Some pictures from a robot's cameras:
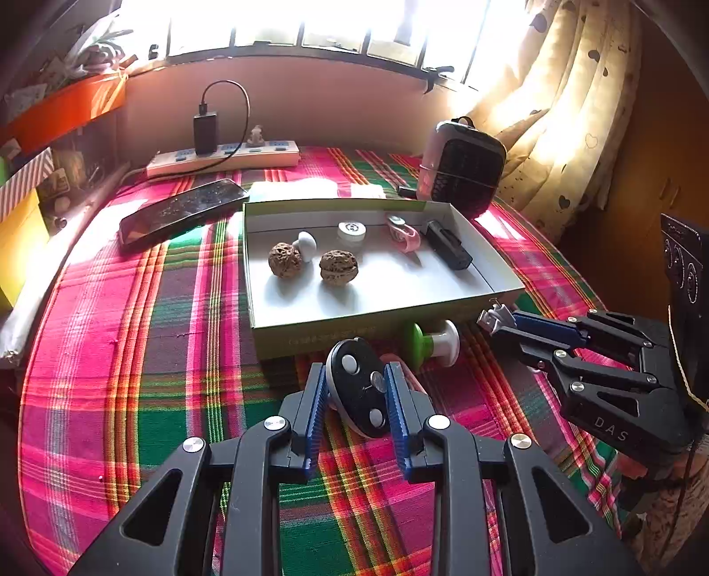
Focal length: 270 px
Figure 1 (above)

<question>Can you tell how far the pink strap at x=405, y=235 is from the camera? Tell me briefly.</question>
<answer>Approximately 26.2cm.</answer>
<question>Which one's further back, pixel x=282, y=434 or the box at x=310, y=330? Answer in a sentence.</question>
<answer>I think the box at x=310, y=330.</answer>
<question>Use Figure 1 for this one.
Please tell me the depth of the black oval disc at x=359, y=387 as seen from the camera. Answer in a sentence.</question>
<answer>It's roughly 10.4cm from the lens.</answer>
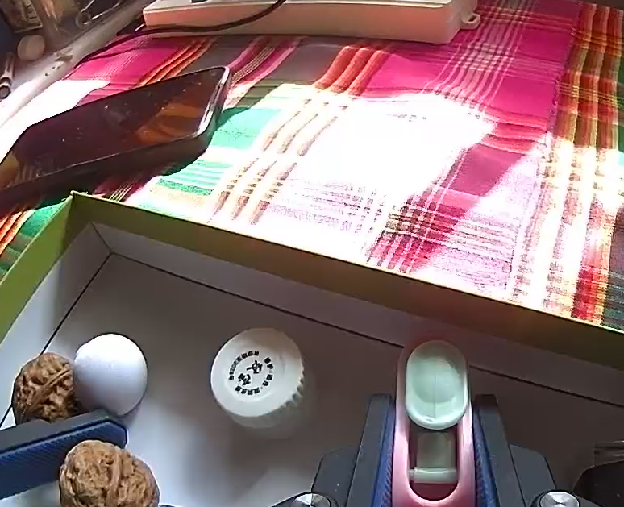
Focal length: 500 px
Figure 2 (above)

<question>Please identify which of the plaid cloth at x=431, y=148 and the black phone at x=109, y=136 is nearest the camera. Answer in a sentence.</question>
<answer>The plaid cloth is closer.</answer>
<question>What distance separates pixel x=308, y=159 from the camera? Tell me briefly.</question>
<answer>Maybe 21.1cm.</answer>
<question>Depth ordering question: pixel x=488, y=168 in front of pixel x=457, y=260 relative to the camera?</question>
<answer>No</answer>
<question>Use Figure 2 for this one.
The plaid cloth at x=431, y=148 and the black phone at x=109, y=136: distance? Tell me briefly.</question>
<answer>Looks like 17.0cm.</answer>
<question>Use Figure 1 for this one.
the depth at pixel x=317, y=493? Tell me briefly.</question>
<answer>Close to 12.1cm.</answer>
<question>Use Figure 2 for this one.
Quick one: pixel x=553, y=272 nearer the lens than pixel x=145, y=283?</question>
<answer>Yes</answer>
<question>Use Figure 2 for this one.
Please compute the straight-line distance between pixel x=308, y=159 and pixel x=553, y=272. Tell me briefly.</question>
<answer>Estimated: 11.2cm.</answer>
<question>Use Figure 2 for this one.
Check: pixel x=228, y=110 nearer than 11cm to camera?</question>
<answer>No</answer>
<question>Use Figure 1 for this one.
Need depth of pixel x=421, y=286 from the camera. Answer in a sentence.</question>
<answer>That's 24.7cm.</answer>
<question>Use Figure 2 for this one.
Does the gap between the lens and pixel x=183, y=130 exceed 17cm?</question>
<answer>Yes</answer>
